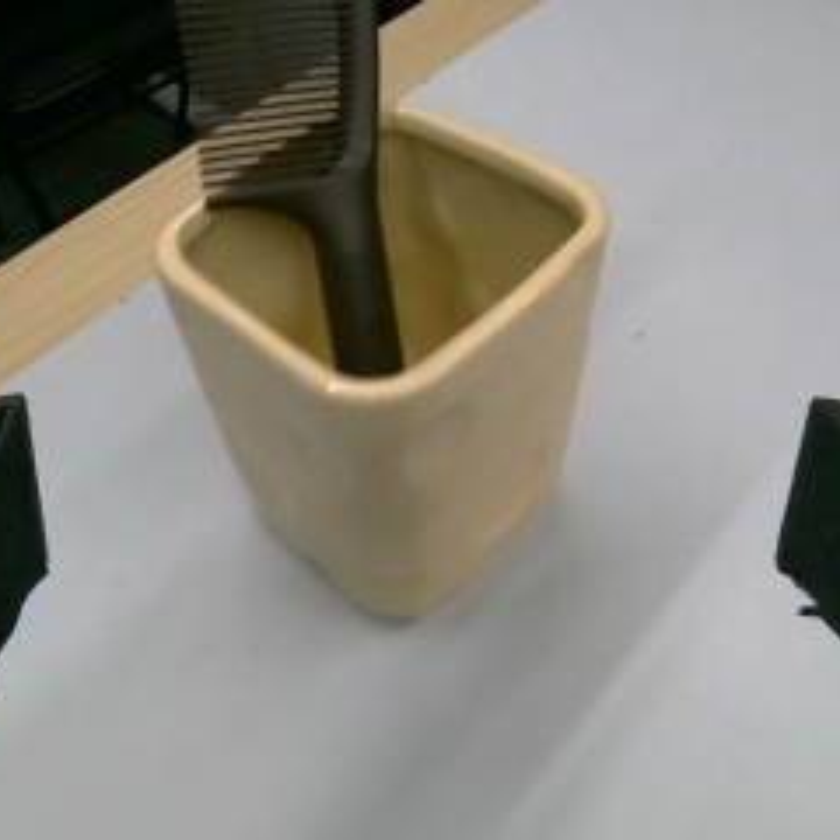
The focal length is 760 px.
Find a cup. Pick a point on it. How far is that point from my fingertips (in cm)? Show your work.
Where the fingertips would meet: at (425, 434), depth ~ 11.2 cm
Cup: at (400, 467), depth ~ 15.4 cm
Forward = object depth - fingertip depth = 15.4 - 11.2 = 4.2 cm
Right of the fingertips ~ -0.1 cm
Down from the fingertips ~ 0.7 cm
Straight-line distance = sqrt(forward**2 + right**2 + down**2) = sqrt(4.2**2 + (-0.1)**2 + 0.7**2) = 4.3 cm
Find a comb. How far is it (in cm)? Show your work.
Position in the image: (281, 57)
Edge pixels: (208, 194), (375, 181)
Span in pixels = sqrt((375 - 208)**2 + (194 - 181)**2) = 168 px
True span ~ 4.0 cm
Distance from the camera = focal length * true span / span in pixels = 760 * 4.0 / 168 = 18.1 cm
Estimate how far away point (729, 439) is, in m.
0.254
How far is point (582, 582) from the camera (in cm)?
22.9
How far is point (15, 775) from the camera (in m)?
0.211
